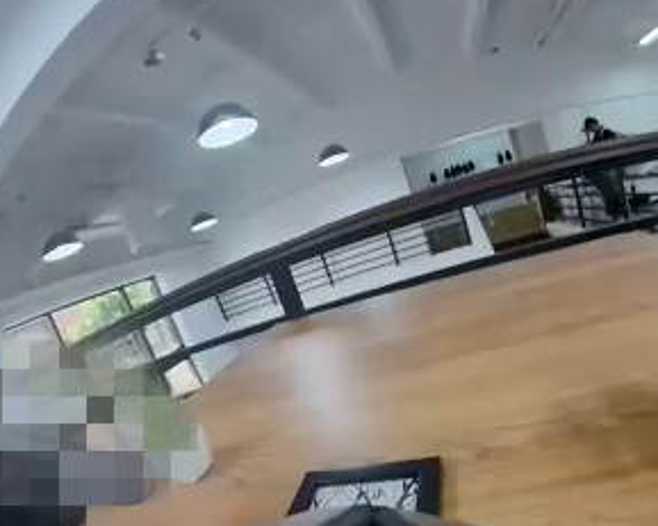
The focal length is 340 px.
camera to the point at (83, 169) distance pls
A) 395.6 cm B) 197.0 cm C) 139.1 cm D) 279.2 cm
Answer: A) 395.6 cm
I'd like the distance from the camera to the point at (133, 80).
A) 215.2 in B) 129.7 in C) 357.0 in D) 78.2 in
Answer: B) 129.7 in
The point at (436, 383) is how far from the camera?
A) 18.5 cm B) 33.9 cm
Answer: B) 33.9 cm
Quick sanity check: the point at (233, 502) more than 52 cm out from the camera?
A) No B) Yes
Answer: A) No
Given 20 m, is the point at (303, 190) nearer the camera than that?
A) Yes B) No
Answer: A) Yes
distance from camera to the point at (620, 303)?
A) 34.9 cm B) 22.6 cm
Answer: A) 34.9 cm
